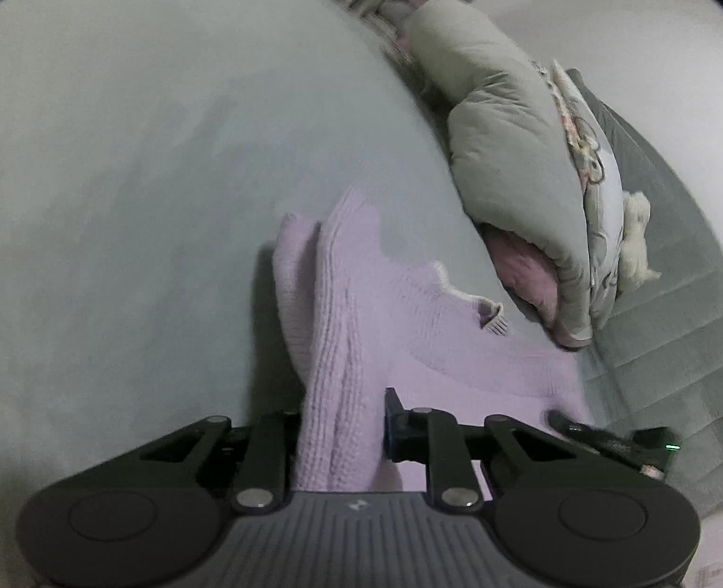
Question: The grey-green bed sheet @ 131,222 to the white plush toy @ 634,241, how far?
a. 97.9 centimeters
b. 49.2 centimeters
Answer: a.

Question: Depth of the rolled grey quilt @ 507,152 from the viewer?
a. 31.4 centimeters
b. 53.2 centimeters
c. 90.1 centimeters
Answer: b.

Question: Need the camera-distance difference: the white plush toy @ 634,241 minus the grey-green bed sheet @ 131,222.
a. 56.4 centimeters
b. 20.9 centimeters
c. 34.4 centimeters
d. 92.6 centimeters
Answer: a.

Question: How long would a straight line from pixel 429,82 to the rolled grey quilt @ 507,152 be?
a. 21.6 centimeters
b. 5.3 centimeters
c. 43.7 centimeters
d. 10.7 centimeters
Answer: c.

